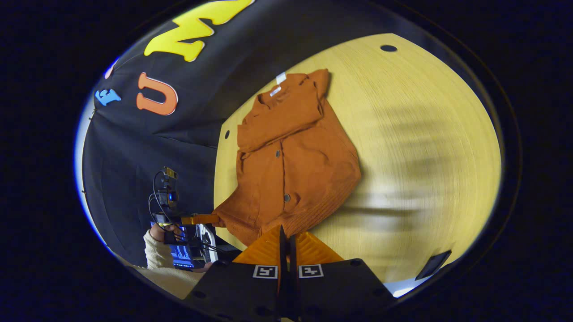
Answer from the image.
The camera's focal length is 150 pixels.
the depth at the spot at (210, 165)? No need to be exact.
=> About 1077 mm
From the camera's point of view, which is nearer: the spot at (391, 213) or the spot at (357, 103)?
=> The spot at (391, 213)
Assess if the spot at (391, 144) is at a larger distance from the camera than the spot at (214, 146). (Y/N)
=> N
Depth reading at the spot at (284, 121)? No need to be exact.
=> About 372 mm
Distance of the spot at (278, 108) from the lens? No need to be exact.
=> About 416 mm
Can you estimate how far the spot at (284, 121) is from the spot at (391, 213)? No need to be exact.
=> About 345 mm
